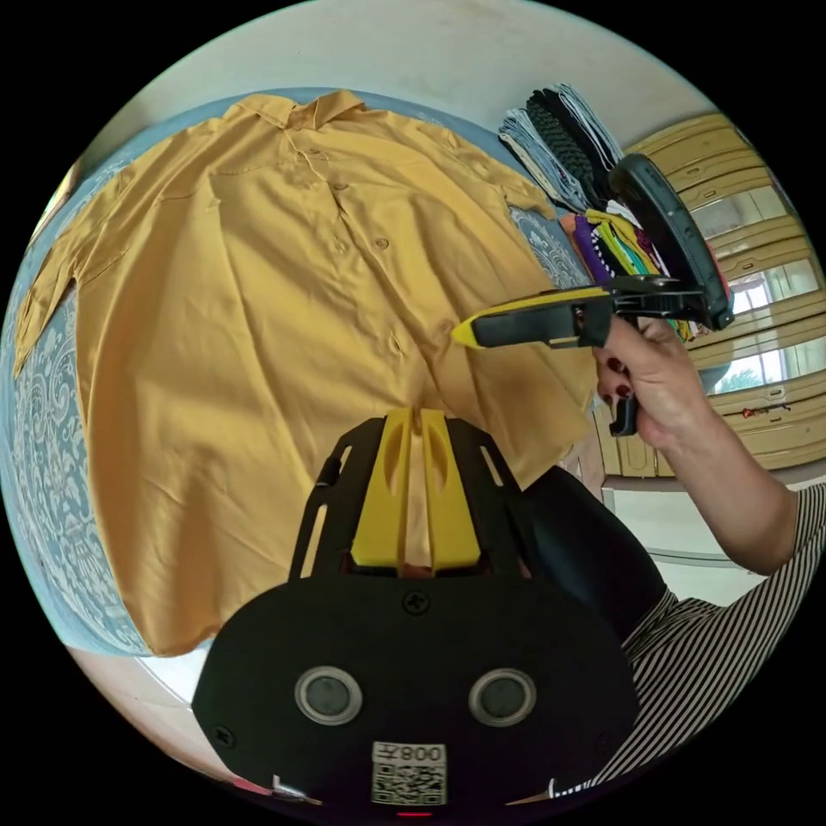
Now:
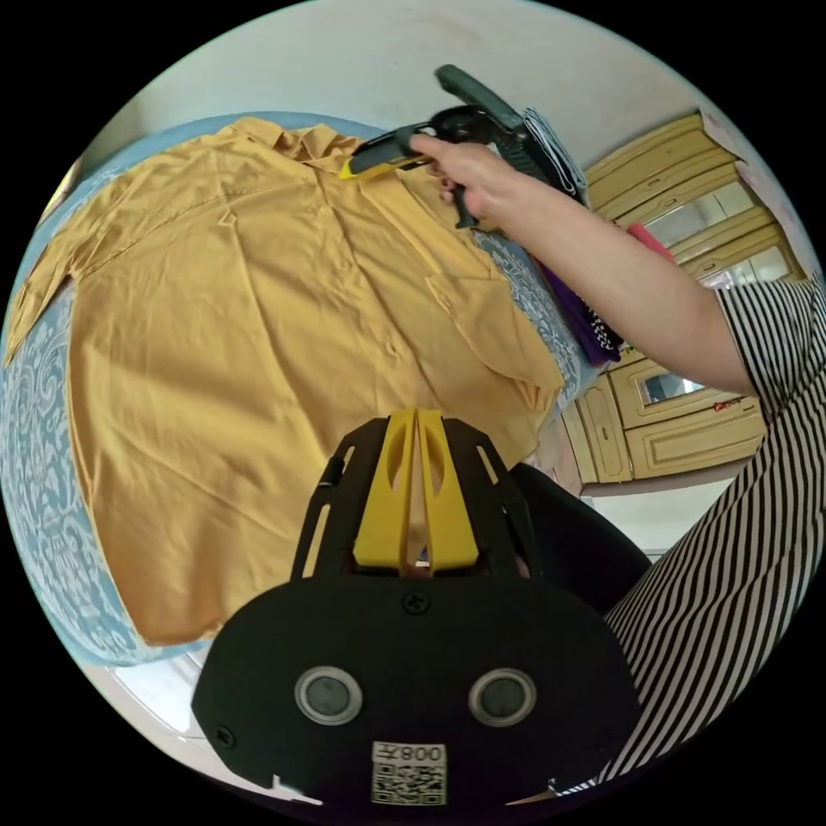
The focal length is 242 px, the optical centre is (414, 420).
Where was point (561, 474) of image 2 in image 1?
[585, 464]
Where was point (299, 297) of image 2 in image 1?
[289, 290]
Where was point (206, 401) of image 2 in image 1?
[193, 414]
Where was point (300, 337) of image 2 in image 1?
[289, 337]
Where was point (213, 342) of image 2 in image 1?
[198, 349]
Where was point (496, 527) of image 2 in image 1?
on the gripper
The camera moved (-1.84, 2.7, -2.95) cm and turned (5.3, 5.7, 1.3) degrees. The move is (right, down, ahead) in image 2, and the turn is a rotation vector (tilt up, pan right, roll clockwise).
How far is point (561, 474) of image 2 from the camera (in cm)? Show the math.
Match in image 1: (585, 464)
Lens distortion: too large to triangulate
Estimated depth ≈ 150.5 cm
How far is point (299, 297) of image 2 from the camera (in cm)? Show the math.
Match in image 1: (289, 290)
Lens distortion: too large to triangulate
Estimated depth ≈ 21.2 cm
